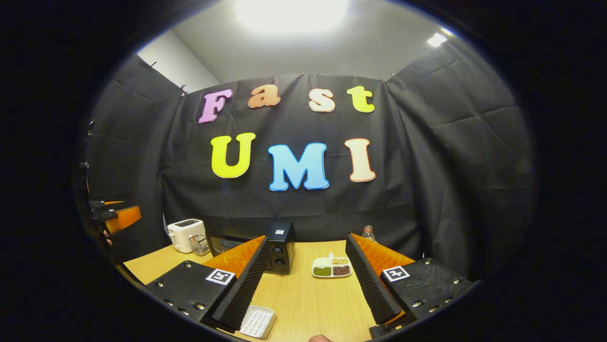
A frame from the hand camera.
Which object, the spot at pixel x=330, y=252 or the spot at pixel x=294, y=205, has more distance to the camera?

the spot at pixel x=294, y=205

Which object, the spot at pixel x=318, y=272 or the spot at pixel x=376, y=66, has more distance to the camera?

the spot at pixel x=376, y=66

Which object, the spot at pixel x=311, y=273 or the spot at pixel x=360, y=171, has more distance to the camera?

the spot at pixel x=360, y=171

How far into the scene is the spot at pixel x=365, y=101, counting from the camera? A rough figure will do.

~95 cm

